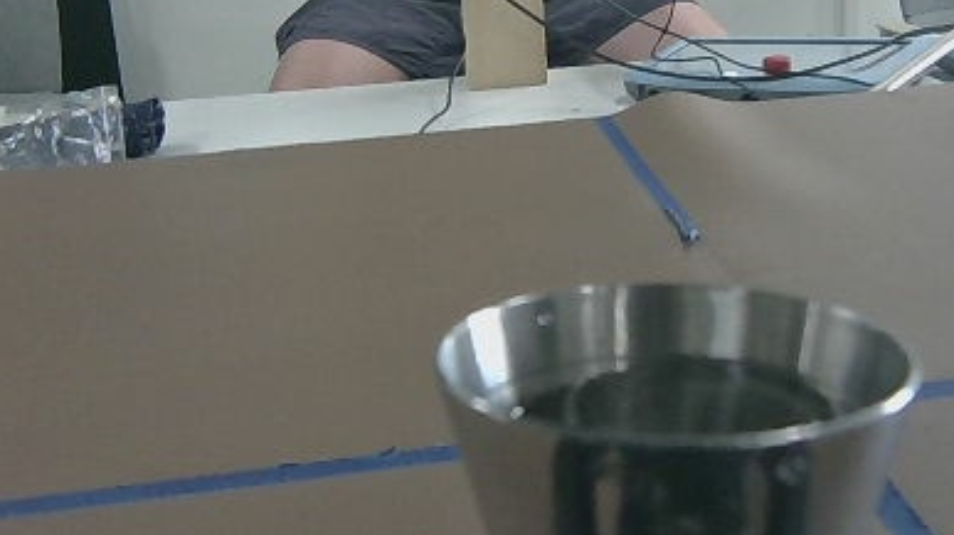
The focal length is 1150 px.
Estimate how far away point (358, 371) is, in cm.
40.8
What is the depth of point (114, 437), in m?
0.371
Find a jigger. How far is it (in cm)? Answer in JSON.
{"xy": [676, 449], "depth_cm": 15.5}
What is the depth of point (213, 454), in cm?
35.7
